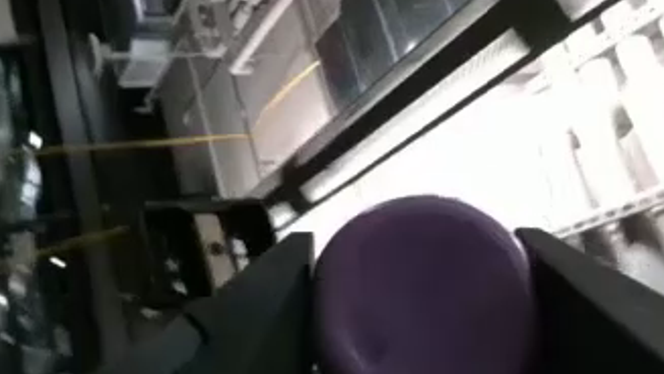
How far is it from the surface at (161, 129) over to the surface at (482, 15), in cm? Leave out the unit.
421.6
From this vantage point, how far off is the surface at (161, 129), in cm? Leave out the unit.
528.1
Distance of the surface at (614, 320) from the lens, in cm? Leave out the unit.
7.3
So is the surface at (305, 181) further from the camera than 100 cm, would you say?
Yep.
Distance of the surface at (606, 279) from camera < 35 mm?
Nope.
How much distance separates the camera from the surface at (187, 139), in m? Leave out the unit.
5.169
